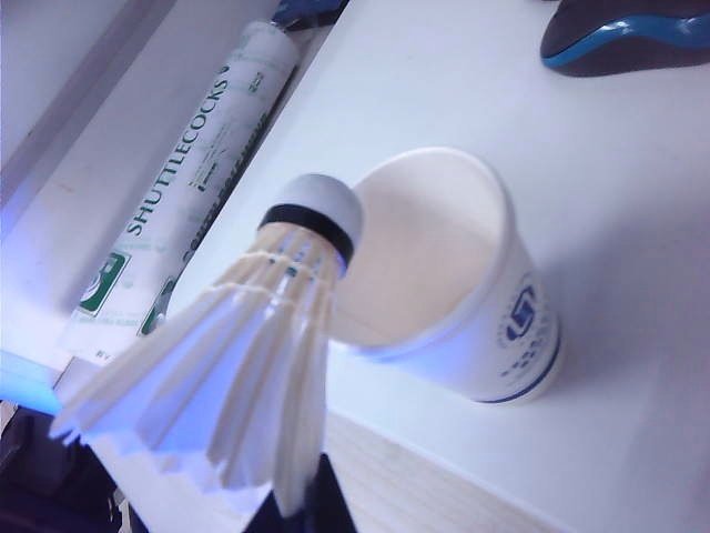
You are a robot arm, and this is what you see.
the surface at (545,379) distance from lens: 19.3 cm
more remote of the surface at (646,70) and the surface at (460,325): the surface at (646,70)
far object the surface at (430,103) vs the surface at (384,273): the surface at (430,103)
